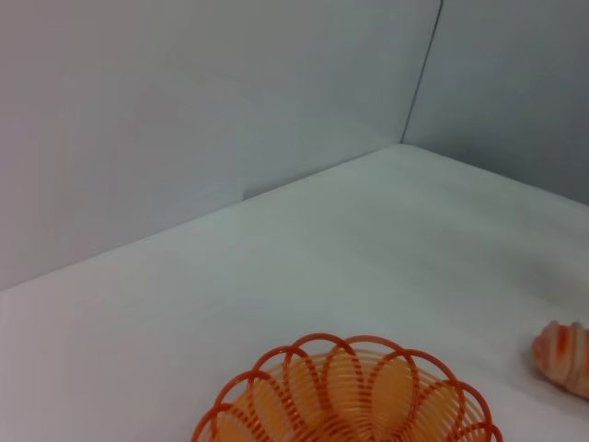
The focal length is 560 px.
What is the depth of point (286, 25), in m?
0.524
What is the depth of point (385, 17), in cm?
66.3
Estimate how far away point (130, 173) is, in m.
0.448
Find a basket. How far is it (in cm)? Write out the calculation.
Location: (371, 389)
Edge pixels: (225, 387), (471, 387)
Size in the image = 471 - 225 = 246 px
Actual size ≈ 13.9 cm
Distance from the camera = focal length · actual size / size in the image = 560 · 13.9 / 246 = 31.6 cm
